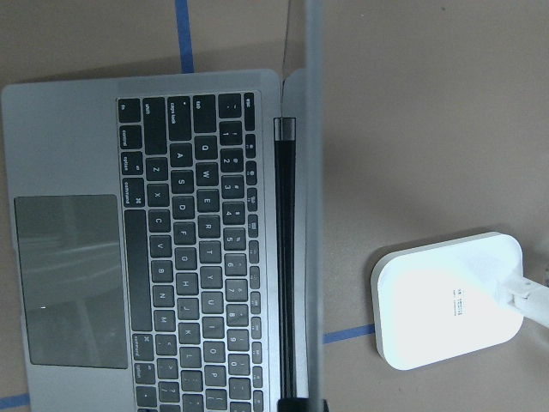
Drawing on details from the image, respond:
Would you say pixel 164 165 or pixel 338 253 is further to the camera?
pixel 338 253

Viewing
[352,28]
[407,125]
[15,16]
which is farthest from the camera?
[407,125]

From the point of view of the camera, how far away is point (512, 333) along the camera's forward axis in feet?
1.413

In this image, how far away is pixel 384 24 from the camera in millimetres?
369

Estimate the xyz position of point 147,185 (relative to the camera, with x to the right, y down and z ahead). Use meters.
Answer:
(-0.104, -0.018, 0.324)

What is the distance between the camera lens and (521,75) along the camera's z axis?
411 mm

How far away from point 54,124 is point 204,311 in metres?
0.192

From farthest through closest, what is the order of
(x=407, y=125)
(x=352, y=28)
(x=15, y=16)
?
(x=407, y=125)
(x=352, y=28)
(x=15, y=16)

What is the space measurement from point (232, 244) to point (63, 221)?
0.136m

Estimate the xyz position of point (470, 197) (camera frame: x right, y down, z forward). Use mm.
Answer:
(203, -10, 413)

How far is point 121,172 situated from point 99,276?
88mm

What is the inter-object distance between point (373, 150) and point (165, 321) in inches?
9.58

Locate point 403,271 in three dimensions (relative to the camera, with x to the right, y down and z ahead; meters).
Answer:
(0.125, 0.062, 0.387)

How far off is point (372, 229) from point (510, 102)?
0.200m

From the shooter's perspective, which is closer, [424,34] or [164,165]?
[164,165]

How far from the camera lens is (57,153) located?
1.035 ft

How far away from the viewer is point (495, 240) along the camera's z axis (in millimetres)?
412

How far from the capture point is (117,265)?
33.0 centimetres

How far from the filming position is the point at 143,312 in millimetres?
335

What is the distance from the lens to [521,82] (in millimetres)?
412

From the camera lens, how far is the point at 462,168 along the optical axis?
1.335ft

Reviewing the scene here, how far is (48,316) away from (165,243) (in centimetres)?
11.4

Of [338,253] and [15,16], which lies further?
[338,253]
